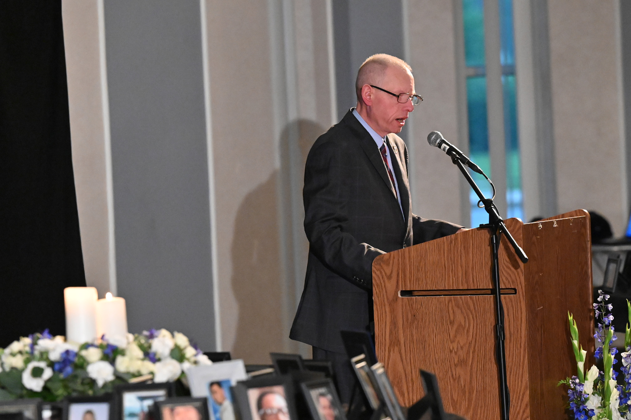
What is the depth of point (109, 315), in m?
9.23
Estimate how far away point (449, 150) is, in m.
10.15
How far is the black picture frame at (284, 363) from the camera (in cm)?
936.1
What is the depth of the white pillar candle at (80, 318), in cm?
919.9
